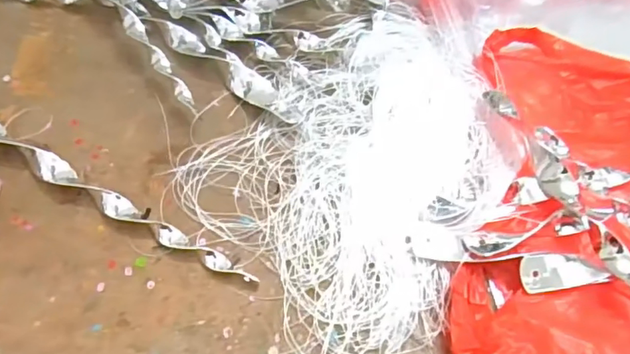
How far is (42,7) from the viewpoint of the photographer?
435mm

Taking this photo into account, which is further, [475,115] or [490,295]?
[475,115]

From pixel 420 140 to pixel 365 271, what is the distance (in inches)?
4.72

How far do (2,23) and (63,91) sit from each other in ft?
0.308

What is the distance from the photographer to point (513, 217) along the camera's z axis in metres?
0.386

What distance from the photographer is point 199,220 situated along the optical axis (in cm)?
35.8

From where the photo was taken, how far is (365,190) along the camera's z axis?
0.381 m

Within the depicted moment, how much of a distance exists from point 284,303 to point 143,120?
0.180 metres

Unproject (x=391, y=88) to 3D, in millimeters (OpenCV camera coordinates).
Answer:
(61, -72, 425)

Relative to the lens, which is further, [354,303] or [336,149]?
[336,149]

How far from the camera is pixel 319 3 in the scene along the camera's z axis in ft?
1.564

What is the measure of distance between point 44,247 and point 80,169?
0.062 metres

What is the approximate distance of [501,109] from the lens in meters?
0.420

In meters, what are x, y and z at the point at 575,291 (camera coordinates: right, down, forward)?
(0.176, 0.078, 0.364)

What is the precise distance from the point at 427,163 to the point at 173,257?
0.201 m

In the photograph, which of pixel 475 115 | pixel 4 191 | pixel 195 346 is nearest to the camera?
pixel 195 346

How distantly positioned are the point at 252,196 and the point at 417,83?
0.556ft

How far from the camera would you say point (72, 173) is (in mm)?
364

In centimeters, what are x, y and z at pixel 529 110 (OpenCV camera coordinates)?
(17.5, -5.4, 43.9)

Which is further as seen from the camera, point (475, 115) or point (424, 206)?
point (475, 115)

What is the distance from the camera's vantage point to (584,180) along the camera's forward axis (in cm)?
38.9

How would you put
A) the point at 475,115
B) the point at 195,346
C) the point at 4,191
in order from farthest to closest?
the point at 475,115 → the point at 4,191 → the point at 195,346

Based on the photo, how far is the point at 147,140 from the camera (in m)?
0.389
